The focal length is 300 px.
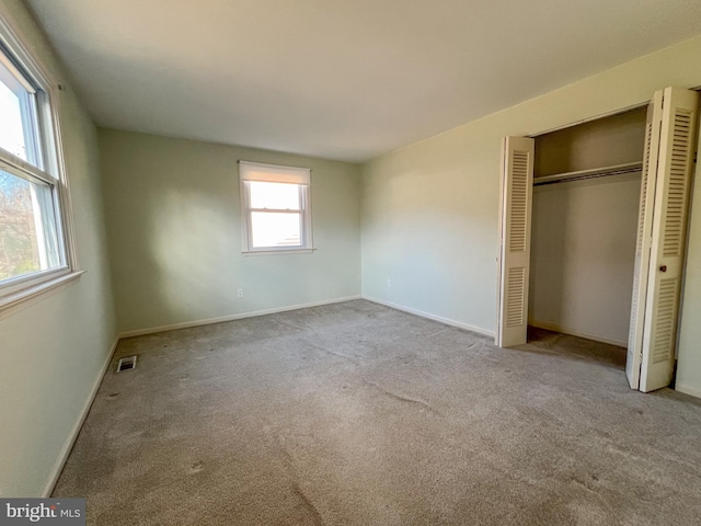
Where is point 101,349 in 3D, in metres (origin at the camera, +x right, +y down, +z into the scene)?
(-2.26, 0.78, 2.71)

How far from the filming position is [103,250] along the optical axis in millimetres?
3258

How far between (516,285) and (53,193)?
4011 millimetres

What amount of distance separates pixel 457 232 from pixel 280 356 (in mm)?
2562

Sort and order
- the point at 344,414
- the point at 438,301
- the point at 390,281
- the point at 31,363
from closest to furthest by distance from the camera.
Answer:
the point at 31,363 < the point at 344,414 < the point at 438,301 < the point at 390,281

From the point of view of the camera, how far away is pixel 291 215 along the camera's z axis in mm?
4832

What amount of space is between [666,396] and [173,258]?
5.07 meters

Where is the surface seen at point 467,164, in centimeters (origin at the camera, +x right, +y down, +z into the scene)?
(140, -118, 358)

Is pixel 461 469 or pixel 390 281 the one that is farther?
pixel 390 281

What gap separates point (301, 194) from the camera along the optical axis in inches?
192

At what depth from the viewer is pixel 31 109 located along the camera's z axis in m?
1.84

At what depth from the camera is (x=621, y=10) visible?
68.1 inches

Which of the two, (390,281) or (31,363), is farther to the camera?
(390,281)

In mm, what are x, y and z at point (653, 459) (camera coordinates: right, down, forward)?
(1617, 1050, 1591)

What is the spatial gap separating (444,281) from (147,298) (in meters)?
3.86

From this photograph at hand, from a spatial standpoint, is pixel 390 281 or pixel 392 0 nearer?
pixel 392 0

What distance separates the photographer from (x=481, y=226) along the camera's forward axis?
138 inches

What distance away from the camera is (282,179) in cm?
460

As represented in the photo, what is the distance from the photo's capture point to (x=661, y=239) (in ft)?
6.95

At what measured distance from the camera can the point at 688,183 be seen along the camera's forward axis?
2.13 m

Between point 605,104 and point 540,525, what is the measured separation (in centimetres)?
299

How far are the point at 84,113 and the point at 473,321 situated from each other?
15.3 feet

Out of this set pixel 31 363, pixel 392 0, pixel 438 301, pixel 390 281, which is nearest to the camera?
pixel 31 363
